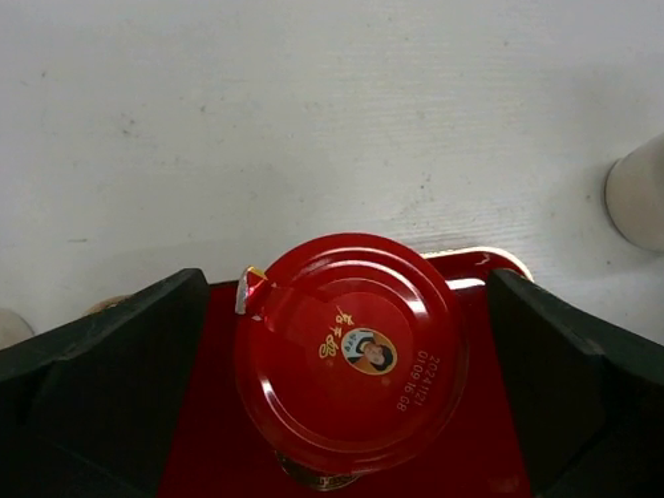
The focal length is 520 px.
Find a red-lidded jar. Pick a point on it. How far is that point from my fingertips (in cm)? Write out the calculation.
Where the fingertips would meet: pixel (344, 281), depth ≈ 14.9 cm
Red-lidded jar: pixel (351, 349), depth ≈ 14.3 cm
Ahead = object depth - fingertip depth = 14.3 - 14.9 = -0.6 cm
Right of the fingertips ≈ 0.2 cm
Down from the fingertips ≈ 1.8 cm
Total distance = √(ahead² + right² + down²) = √((-0.6)² + 0.2² + 1.8²) = 1.9 cm
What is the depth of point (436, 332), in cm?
14.8
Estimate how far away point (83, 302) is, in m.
0.268
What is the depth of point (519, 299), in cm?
12.0
